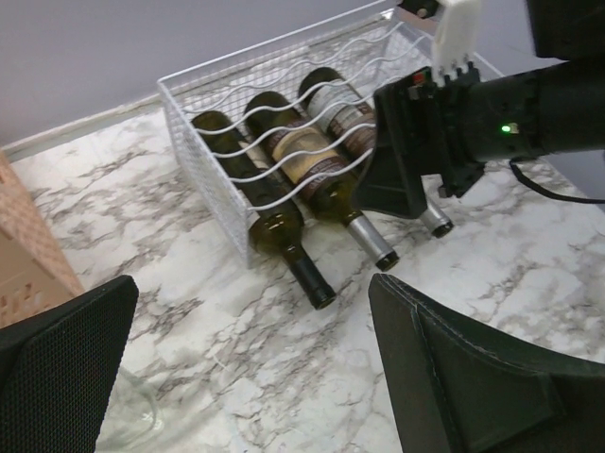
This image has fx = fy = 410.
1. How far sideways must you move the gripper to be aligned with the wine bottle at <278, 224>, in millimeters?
16 millimeters to the right, roughly.
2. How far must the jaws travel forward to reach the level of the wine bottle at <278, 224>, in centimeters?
That'd be 22.7 centimeters.
